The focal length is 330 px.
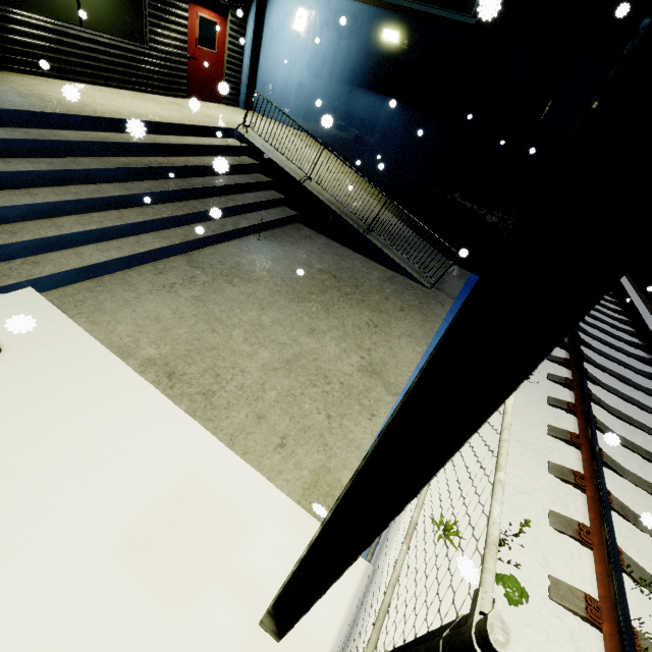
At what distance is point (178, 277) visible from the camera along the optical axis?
5.34 metres

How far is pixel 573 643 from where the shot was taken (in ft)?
9.00

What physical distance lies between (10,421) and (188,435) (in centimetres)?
146

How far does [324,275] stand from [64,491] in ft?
17.3

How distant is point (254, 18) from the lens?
33.4 ft

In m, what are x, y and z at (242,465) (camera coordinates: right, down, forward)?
(-0.79, 1.32, 3.09)

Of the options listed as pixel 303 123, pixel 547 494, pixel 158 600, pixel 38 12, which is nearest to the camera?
pixel 158 600

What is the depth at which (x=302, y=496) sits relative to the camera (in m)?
3.15

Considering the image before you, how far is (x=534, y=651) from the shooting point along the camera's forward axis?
8.70 feet

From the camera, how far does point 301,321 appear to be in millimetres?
5336

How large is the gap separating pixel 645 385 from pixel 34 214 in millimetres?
11366

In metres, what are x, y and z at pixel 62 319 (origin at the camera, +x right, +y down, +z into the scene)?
(-3.10, -0.08, 3.84)

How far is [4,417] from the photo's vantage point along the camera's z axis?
2.84 m

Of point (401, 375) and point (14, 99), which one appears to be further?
point (14, 99)

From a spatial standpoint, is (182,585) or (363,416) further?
(363,416)

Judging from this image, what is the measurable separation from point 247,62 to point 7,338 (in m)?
11.5

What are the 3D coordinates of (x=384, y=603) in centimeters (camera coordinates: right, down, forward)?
(32, 151, 177)

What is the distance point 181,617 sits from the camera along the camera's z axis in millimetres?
2178

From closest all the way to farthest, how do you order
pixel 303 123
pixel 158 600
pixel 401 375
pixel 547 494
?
pixel 158 600 → pixel 547 494 → pixel 401 375 → pixel 303 123

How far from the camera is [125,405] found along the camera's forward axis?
322 cm

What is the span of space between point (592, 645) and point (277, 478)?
9.93 feet

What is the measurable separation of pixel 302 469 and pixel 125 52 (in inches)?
416

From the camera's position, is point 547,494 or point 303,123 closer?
point 547,494
